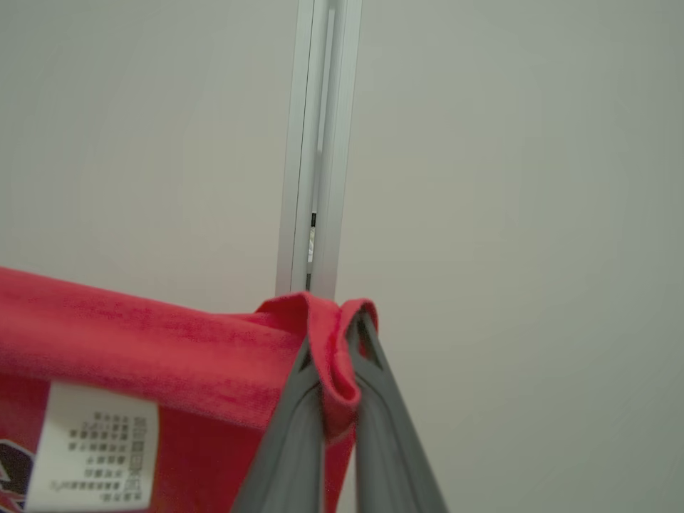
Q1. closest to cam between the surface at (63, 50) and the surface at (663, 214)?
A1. The surface at (663, 214).

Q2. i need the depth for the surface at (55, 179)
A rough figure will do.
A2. Around 43 centimetres.

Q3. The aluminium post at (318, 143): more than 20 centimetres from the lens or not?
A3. Yep.

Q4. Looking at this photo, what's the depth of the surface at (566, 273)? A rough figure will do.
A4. Around 38 centimetres.

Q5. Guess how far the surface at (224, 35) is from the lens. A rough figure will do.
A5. Around 42 centimetres.

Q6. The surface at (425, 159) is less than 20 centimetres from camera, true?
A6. Nope.

